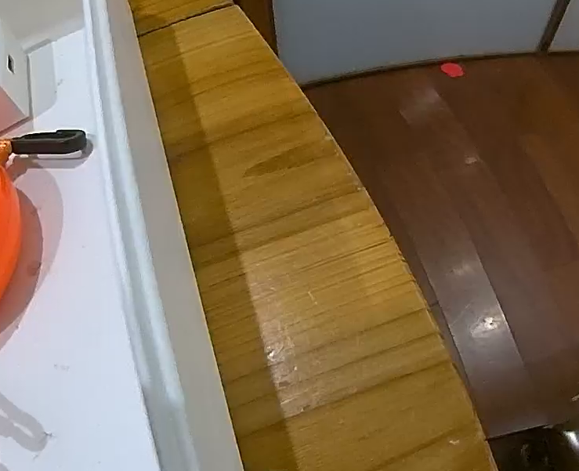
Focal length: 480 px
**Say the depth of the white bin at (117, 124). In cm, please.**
6.3 cm

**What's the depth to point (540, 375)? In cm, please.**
75.2 cm

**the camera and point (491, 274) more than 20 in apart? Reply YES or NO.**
YES

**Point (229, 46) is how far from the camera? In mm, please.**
193 mm

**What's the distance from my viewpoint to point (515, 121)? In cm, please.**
101.8 cm

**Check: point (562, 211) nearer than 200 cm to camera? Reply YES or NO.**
YES

